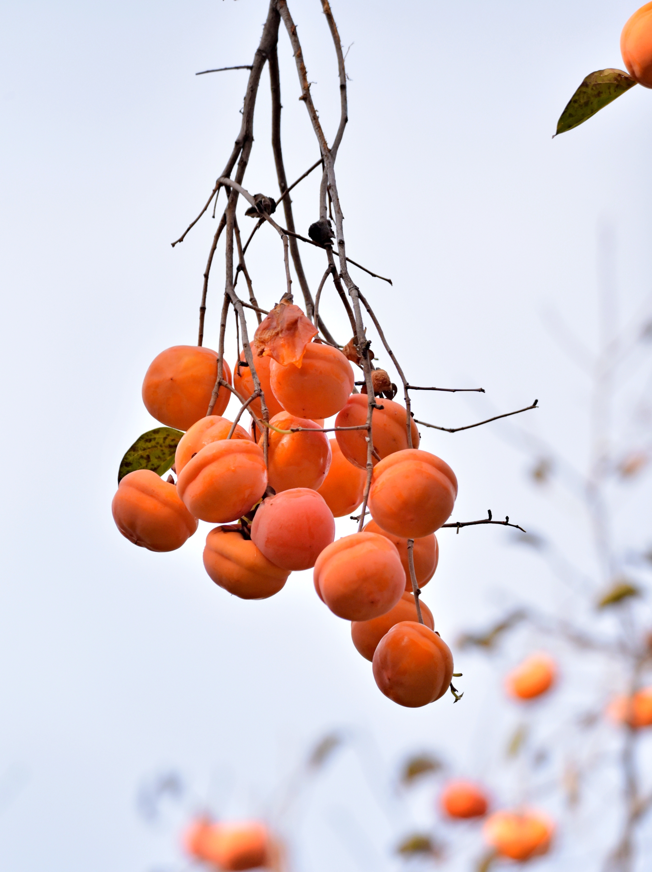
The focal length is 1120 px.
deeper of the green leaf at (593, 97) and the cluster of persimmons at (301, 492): the green leaf
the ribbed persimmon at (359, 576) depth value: 68.8 centimetres
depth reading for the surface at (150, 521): 78.0 centimetres
